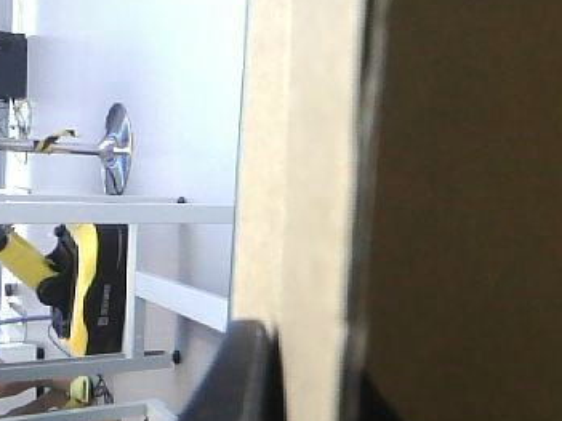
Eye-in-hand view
Could you check if the point at (x=216, y=255) is closer to the camera than 9.4 ft? Yes or no?
yes
Estimate, in the real 3D scene, the distance from the point at (x=300, y=418) to the point at (x=204, y=34). Report lengths in feet. Leave out the unit.
7.5
Which is farther away in this picture, the point at (x=204, y=34) or the point at (x=300, y=418)?
point at (x=204, y=34)
I want to know how far the point at (x=90, y=359) is from the camera. Report lengths in feet. Leave out the unit.
8.1
Give an estimate of the distance between the point at (x=216, y=255) and the point at (x=197, y=250). Report lengths in feet. Leave out the unit.
0.4
Depth of the point at (x=120, y=45) from the viewer, in feet? Leave out the unit.
9.5
Tell me whether the point at (x=197, y=250) is closer to the camera than the point at (x=127, y=128). Yes or no?
yes
Give me the direct distance from the point at (x=90, y=359) to the point at (x=127, y=128). Report lengths in feet. Leave out the unit.
2.7
